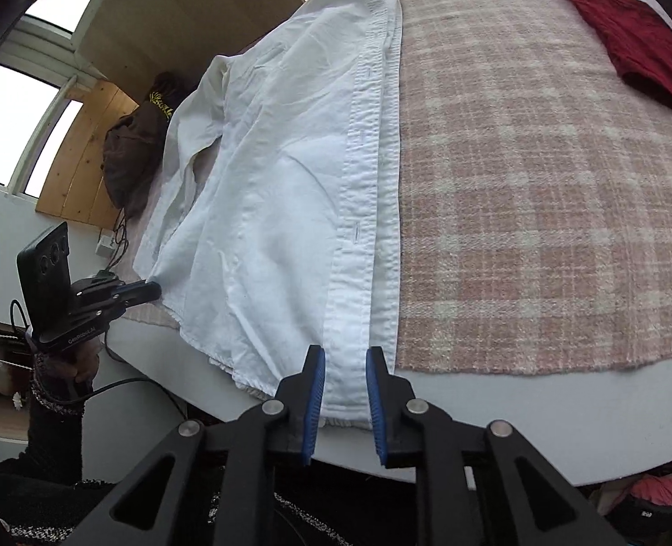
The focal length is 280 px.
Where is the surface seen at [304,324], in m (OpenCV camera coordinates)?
(-0.018, 0.029, 0.155)

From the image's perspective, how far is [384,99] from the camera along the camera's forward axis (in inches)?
7.15

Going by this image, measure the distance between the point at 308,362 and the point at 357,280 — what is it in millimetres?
60

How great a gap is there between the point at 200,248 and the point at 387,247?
5.83 inches

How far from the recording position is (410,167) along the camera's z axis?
0.16 m

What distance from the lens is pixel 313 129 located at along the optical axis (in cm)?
19.9

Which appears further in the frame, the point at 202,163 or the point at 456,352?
the point at 202,163

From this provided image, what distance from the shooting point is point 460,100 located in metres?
0.15

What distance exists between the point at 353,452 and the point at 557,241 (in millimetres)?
166

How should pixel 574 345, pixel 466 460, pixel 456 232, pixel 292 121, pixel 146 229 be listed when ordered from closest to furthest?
pixel 466 460 < pixel 574 345 < pixel 456 232 < pixel 292 121 < pixel 146 229

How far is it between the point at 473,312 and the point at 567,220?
0.07 metres

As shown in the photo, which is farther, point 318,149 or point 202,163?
point 202,163

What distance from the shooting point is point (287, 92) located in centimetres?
21.5

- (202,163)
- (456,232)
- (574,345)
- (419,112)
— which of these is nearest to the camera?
(574,345)

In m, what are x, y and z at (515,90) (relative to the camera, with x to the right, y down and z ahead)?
(0.122, -0.128, 0.132)

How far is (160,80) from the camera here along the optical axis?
465mm

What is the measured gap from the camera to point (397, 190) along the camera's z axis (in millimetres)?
163

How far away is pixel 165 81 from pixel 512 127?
0.74 m

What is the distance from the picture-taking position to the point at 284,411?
0.08 meters

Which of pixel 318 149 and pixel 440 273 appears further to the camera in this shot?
pixel 318 149

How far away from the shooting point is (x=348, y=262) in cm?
15.6

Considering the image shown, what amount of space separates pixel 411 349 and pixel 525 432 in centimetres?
7.9

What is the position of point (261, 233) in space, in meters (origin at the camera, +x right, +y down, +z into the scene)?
(-0.052, -0.028, 0.189)
